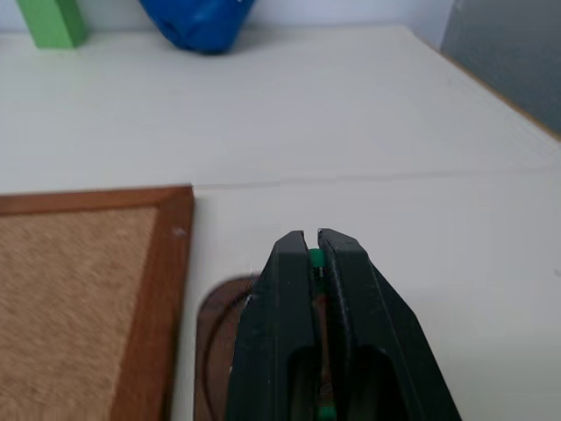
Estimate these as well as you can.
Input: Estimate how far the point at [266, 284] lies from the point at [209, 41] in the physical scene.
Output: approx 401 mm
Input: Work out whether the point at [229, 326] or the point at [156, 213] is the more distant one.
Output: the point at [156, 213]
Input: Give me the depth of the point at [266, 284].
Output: Estimated at 72 mm.
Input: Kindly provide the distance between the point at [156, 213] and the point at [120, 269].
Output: My estimate is 38 mm.
